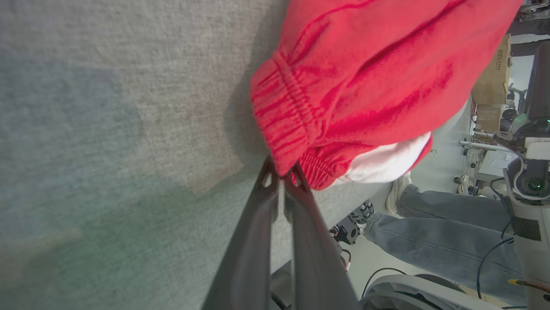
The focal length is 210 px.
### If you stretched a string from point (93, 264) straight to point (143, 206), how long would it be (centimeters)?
2.6 centimeters

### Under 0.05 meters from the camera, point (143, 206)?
no

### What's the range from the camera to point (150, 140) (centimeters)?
7.4 centimeters

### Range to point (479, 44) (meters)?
0.110 meters

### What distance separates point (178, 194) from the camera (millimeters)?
86 millimeters

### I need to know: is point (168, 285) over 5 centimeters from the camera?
yes

